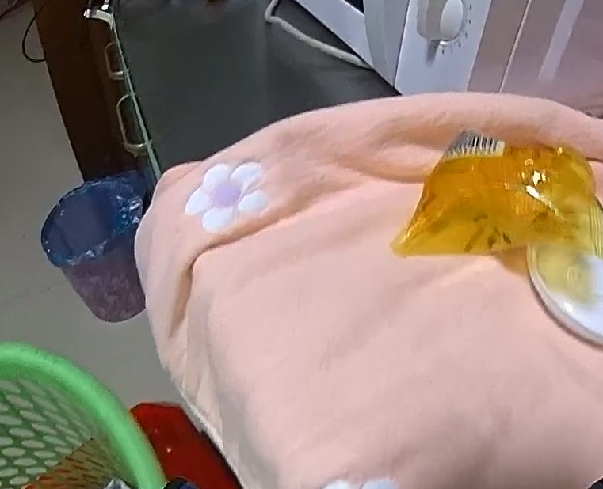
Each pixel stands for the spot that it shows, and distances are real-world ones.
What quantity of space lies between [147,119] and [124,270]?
730mm

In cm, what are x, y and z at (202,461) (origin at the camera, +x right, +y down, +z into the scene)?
(-10.8, 21.4, 45.7)

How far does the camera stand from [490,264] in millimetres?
250

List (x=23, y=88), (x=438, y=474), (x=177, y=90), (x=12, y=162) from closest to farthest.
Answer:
(x=438, y=474), (x=177, y=90), (x=12, y=162), (x=23, y=88)

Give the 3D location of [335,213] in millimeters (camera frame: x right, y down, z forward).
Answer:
(18, -17, 271)

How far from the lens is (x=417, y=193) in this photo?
0.28 metres

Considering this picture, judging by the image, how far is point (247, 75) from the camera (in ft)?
1.30

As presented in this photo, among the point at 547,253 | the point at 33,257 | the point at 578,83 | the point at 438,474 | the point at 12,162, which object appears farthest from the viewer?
the point at 12,162

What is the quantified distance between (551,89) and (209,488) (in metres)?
0.46

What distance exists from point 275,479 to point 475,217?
152 mm

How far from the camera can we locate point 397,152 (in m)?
0.28

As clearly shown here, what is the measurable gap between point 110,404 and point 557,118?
311mm

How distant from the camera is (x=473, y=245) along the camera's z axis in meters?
0.25

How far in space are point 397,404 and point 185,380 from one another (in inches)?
5.50

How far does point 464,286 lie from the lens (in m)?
0.24

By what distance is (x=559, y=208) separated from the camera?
0.628 feet

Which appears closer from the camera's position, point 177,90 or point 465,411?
point 465,411

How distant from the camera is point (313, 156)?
27.8 cm

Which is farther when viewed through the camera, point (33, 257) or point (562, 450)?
point (33, 257)

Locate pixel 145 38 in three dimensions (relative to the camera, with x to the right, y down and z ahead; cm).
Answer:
(-17.0, -22.2, 46.9)

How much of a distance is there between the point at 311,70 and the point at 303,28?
8.6 centimetres

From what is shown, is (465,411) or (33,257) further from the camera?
(33,257)

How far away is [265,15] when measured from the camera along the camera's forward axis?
1.536 feet
